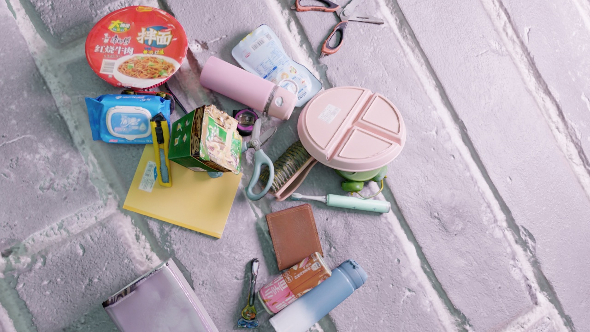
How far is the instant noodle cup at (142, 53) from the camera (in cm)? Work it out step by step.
Opposite edges: (84, 48), (187, 48)
True size across the view ≈ 20.5 cm
Size in pixels = 187 - 84 = 103 px
Focal length ≈ 420 px
Depth = focal length * true size / size in pixels = 420 * 20.5 / 103 = 83.6 cm
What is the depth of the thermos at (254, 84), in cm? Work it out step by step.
Opposite edges: (202, 68), (293, 109)
True size across the view ≈ 20.7 cm
Size in pixels = sqrt((293 - 202)^2 + (109 - 68)^2) = 100 px
Depth = focal length * true size / size in pixels = 420 * 20.7 / 100 = 86.9 cm
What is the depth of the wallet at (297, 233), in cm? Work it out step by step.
Opposite edges: (286, 208), (300, 261)
True size across the view ≈ 11.5 cm
Size in pixels = sqrt((300 - 286)^2 + (261 - 208)^2) = 55 px
Depth = focal length * true size / size in pixels = 420 * 11.5 / 55 = 87.8 cm
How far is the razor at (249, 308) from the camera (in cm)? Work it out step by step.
Opposite edges: (253, 258), (252, 328)
True size across the view ≈ 14.3 cm
Size in pixels = sqrt((253 - 252)^2 + (328 - 258)^2) = 70 px
Depth = focal length * true size / size in pixels = 420 * 14.3 / 70 = 85.8 cm
